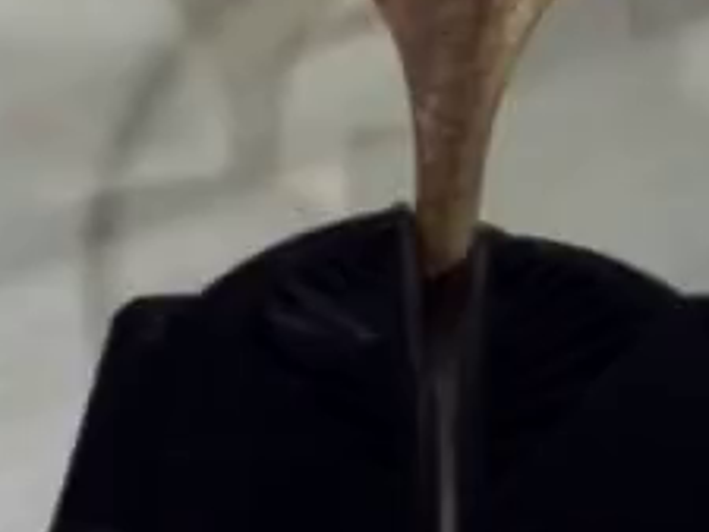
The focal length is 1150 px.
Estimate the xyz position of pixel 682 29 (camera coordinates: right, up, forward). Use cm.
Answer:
(9.1, 6.5, 31.0)

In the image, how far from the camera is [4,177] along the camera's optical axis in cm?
30.9

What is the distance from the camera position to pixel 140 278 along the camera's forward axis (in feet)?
1.03

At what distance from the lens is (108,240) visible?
1.026ft

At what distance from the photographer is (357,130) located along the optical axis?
311 mm

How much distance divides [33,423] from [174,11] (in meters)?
0.12

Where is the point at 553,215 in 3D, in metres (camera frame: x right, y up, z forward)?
(0.055, 0.014, 0.316)

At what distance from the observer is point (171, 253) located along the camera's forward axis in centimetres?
31.4

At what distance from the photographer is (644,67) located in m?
0.31

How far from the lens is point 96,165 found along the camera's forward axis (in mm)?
309

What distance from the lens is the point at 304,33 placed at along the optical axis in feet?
1.00

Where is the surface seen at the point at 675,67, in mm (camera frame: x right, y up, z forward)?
(89, 55, 311)

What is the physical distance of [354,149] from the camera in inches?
12.27
